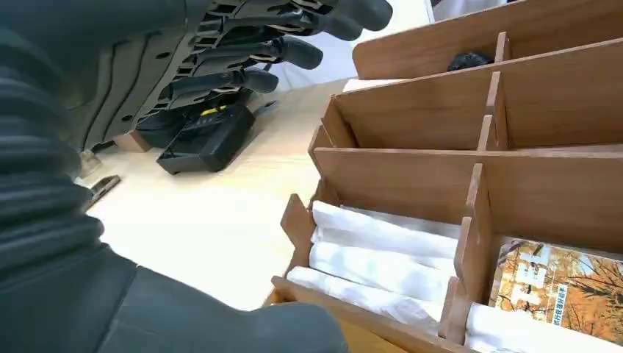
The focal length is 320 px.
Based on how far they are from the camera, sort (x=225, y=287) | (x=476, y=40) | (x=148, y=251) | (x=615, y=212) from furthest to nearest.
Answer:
(x=148, y=251) → (x=225, y=287) → (x=476, y=40) → (x=615, y=212)

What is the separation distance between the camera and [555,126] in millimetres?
160

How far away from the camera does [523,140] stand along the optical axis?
0.174m

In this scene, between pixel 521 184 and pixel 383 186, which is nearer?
pixel 521 184

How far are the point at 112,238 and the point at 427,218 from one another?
0.493m

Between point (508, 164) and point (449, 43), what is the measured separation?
90 mm

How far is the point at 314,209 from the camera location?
206 millimetres

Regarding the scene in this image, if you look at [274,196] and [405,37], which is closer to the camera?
[405,37]

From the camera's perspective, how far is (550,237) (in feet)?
0.484

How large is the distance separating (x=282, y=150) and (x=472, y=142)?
0.331 meters

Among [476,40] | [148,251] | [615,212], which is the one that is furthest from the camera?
[148,251]

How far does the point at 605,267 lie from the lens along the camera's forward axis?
0.422 feet

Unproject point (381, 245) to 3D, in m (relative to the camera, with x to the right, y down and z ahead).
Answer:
(0.040, 0.038, 0.181)

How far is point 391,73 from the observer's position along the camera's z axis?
218mm

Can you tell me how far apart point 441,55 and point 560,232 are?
0.380 ft

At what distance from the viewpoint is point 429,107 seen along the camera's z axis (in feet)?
0.616

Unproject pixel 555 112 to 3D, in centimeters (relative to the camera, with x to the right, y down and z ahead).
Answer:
(12.0, -3.2, 15.6)

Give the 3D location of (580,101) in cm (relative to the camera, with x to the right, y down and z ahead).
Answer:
(12.5, -3.5, 14.7)

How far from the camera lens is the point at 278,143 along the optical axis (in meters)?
0.514

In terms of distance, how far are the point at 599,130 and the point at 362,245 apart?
0.428ft

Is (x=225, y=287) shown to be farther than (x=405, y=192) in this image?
Yes

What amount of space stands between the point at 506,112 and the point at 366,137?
0.289 feet

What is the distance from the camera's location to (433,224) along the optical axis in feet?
0.599
